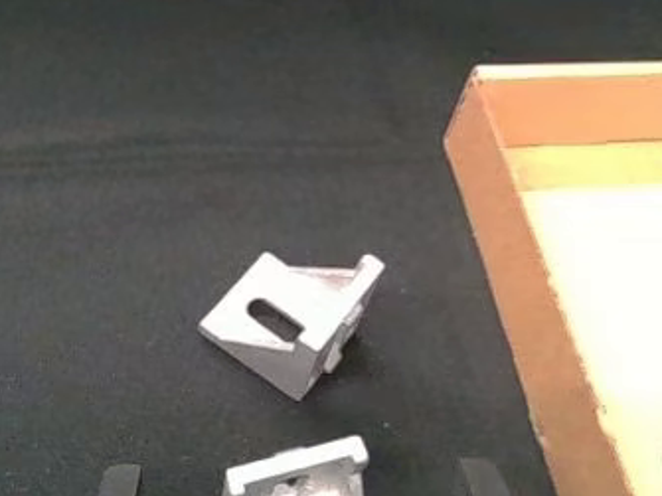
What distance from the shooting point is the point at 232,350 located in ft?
0.79

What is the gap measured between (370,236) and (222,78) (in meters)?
0.09

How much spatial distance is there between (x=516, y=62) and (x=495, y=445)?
17.4 cm

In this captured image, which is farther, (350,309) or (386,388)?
(386,388)

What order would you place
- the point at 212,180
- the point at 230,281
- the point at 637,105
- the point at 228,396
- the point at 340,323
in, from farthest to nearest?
the point at 637,105 → the point at 212,180 → the point at 230,281 → the point at 228,396 → the point at 340,323

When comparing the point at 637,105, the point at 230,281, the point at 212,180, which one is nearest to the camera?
the point at 230,281

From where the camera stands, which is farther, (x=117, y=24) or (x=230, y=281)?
(x=117, y=24)

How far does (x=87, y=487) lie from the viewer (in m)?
0.22

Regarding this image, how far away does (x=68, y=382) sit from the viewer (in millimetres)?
231

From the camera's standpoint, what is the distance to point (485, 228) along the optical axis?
278mm

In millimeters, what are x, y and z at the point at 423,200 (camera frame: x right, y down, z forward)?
(34, -18, 294)

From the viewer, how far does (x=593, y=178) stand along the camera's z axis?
1.032 feet

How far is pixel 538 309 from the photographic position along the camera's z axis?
245mm

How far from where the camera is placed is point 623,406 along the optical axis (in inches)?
10.42

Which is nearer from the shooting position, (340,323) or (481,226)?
(340,323)

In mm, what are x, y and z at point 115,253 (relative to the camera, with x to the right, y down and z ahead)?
(-73, 2, 258)

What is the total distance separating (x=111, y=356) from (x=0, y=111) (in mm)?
111

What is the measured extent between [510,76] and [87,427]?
185 millimetres

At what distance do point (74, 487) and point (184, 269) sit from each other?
0.08 meters

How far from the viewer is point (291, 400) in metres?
0.24

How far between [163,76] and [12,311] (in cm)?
11.5

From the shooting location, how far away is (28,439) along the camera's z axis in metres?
0.22

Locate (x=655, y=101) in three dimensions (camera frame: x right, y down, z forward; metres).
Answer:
(0.123, -0.056, 0.309)
